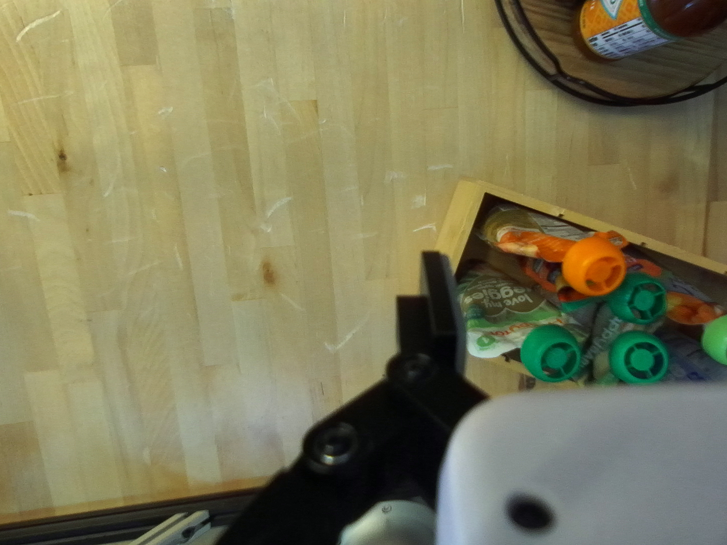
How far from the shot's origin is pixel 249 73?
0.402m

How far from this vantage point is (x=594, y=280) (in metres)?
0.284

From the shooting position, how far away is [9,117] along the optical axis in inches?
15.50

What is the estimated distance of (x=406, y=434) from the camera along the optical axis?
0.363ft

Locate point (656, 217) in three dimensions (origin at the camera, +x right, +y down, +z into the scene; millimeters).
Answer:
(261, -49, 462)

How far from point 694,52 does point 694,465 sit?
469 millimetres

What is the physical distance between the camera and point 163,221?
42.2cm

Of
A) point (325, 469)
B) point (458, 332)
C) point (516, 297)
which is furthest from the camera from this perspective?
point (516, 297)

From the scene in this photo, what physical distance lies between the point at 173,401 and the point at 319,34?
0.322 metres

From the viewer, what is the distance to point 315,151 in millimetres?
420

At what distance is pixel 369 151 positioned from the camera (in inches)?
16.70

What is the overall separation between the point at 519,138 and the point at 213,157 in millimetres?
247

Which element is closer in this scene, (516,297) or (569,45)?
(516,297)

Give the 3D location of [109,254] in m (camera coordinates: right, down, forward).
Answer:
(-0.199, -0.015, 0.423)

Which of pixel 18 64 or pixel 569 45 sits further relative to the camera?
pixel 569 45

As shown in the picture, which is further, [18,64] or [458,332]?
[18,64]

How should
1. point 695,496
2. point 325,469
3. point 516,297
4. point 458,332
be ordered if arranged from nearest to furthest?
point 695,496 → point 325,469 → point 458,332 → point 516,297

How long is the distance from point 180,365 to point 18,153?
0.660ft

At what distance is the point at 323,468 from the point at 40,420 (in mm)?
443

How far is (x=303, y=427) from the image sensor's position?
0.476m

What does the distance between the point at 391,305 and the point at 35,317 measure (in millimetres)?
285

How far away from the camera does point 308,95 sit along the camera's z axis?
1.344 feet

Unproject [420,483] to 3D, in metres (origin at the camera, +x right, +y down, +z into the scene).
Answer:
(0.013, 0.046, 0.116)
